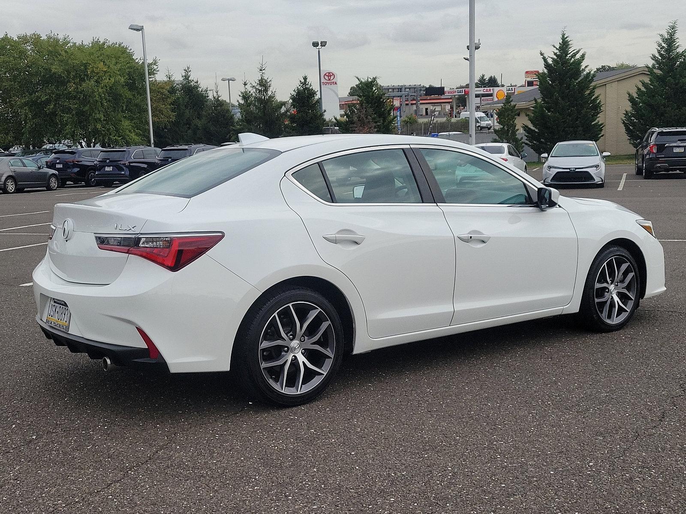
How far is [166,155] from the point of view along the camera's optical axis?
101 feet

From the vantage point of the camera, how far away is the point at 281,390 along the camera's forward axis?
13.8 feet

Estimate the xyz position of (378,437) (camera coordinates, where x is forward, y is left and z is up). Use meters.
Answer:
(3.84, -0.18, -0.92)

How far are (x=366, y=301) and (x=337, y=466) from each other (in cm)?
120

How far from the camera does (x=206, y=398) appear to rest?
4461 mm

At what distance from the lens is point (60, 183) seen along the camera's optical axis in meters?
31.8

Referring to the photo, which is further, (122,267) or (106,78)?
(106,78)

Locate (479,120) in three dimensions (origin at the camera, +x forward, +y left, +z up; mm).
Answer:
(74750, -13554, 13554)

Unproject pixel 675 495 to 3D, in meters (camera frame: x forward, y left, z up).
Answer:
(3.15, -1.39, -1.00)

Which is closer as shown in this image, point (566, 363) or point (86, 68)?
point (566, 363)

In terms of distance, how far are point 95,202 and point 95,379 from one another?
1.22 metres

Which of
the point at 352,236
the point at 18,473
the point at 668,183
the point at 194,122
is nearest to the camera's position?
the point at 18,473

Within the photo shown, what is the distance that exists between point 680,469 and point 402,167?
2420mm

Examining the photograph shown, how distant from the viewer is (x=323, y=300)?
4273 millimetres

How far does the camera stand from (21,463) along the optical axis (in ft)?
11.8

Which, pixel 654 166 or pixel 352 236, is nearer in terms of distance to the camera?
pixel 352 236

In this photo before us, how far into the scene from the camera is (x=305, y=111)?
4469 cm

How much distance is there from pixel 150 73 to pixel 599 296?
55700mm

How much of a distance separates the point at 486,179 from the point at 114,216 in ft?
8.31

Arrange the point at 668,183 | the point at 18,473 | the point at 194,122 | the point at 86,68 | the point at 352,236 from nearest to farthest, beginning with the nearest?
the point at 18,473
the point at 352,236
the point at 668,183
the point at 86,68
the point at 194,122

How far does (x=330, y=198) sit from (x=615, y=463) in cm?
211

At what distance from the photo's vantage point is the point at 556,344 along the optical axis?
218 inches

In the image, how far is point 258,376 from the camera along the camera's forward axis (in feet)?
13.4
